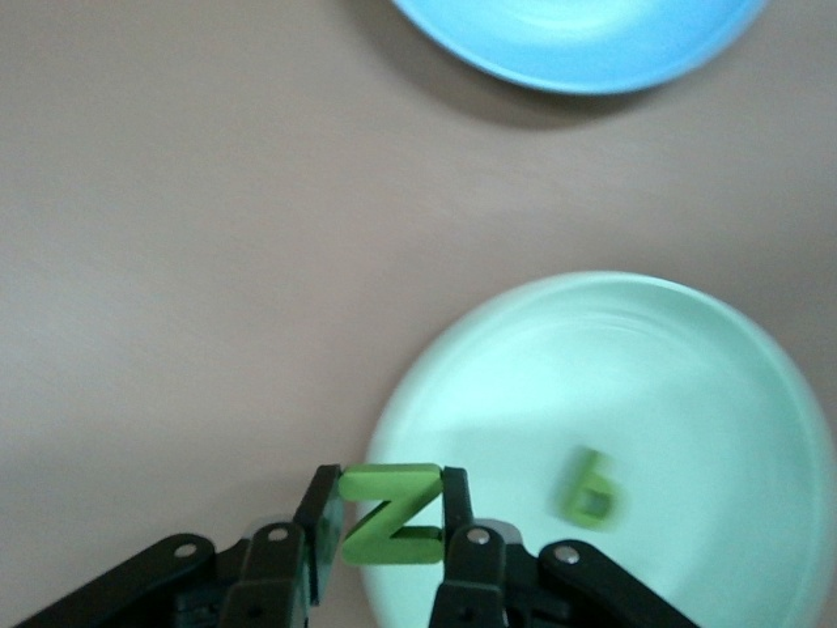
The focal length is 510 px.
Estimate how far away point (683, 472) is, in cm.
22.4
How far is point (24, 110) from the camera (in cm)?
20.2
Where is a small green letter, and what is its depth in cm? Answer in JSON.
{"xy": [379, 539], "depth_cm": 15.2}
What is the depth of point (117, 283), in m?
0.206
